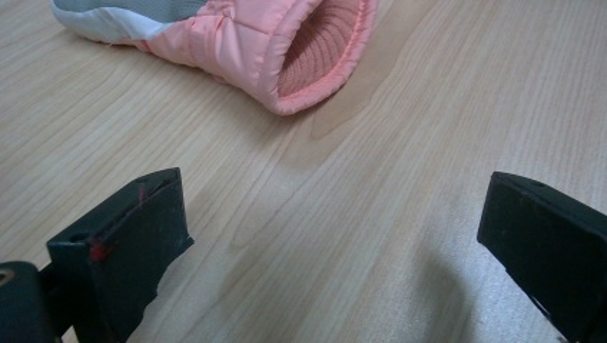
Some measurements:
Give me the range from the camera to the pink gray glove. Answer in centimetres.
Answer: around 15.5 cm
